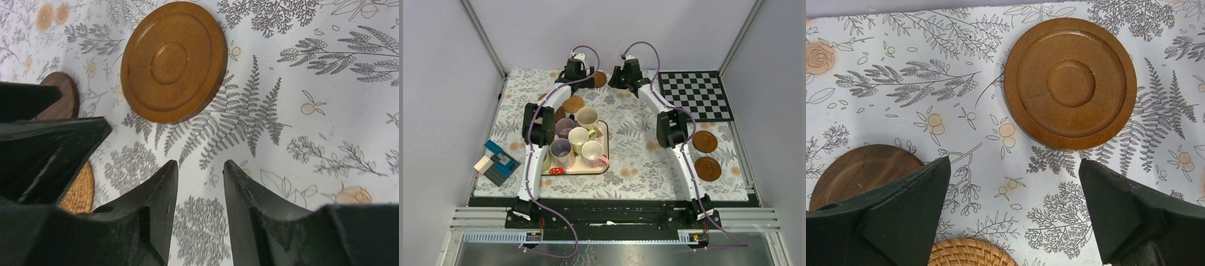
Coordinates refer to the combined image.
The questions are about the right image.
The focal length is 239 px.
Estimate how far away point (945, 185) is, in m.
0.142
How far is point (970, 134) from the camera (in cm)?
19.0
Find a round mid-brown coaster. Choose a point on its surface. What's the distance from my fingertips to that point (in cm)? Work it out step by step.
Where the fingertips would meet: pixel (1015, 165), depth ~ 14.9 cm
Round mid-brown coaster: pixel (1070, 82), depth ~ 19.6 cm
Forward = object depth - fingertip depth = 19.6 - 14.9 = 4.7 cm
Right of the fingertips ~ 4.5 cm
Down from the fingertips ~ -6.2 cm
Total distance = sqrt(forward**2 + right**2 + down**2) = sqrt(4.7**2 + 4.5**2 + (-6.2)**2) = 9.0 cm
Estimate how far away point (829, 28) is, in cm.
18.9
